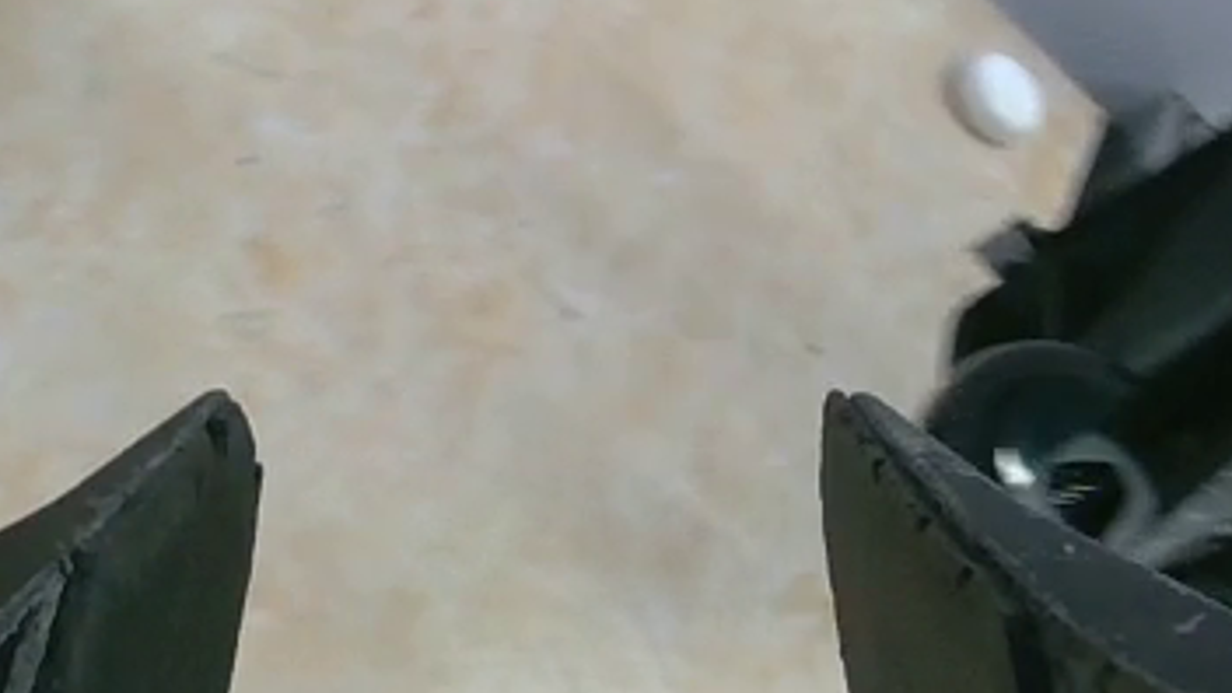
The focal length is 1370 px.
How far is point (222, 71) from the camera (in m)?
0.490
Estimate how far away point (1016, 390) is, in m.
0.232
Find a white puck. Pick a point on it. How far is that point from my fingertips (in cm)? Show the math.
Where the fingertips would meet: pixel (541, 431), depth ≈ 14.9 cm
White puck: pixel (995, 96), depth ≈ 69.4 cm
Forward = object depth - fingertip depth = 69.4 - 14.9 = 54.5 cm
Right of the fingertips ≈ 23.5 cm
Down from the fingertips ≈ -10.0 cm
Distance = √(forward² + right² + down²) = √(54.5² + 23.5² + (-10.0)²) = 60.2 cm
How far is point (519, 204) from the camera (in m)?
0.530
